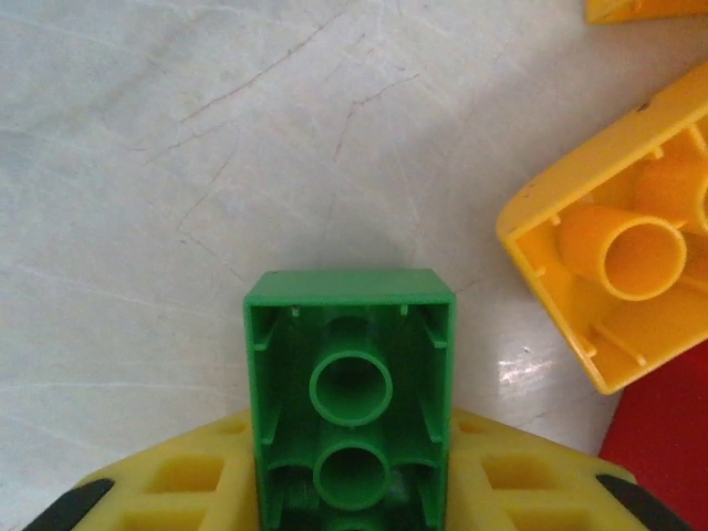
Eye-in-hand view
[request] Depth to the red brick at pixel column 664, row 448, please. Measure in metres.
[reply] 0.079 m
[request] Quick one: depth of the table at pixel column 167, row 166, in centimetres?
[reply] 8.4 cm
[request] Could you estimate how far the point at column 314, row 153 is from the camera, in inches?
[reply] 3.3 in
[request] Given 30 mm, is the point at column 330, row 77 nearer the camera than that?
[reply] No
